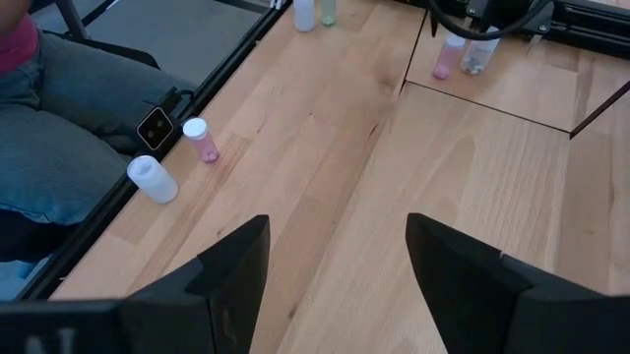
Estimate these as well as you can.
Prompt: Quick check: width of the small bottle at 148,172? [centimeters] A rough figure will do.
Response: 3 centimetres

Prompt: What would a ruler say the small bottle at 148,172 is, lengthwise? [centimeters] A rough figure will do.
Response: 7 centimetres

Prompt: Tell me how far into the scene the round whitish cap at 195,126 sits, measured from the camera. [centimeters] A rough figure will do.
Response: 36 centimetres

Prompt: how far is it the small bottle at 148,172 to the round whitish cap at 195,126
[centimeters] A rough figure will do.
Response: 7 centimetres

